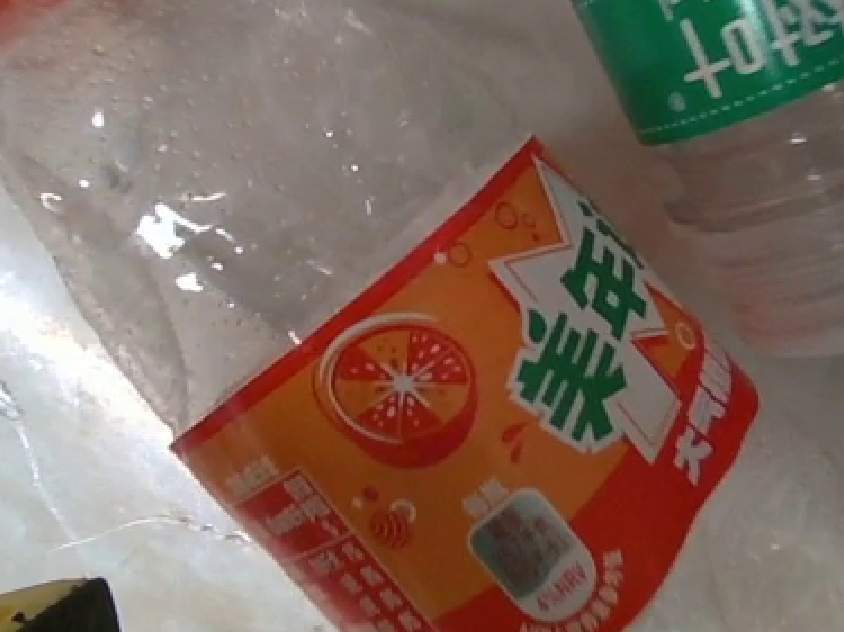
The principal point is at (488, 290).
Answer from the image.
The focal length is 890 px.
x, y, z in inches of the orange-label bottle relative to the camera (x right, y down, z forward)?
(0.0, 0.6, 3.2)
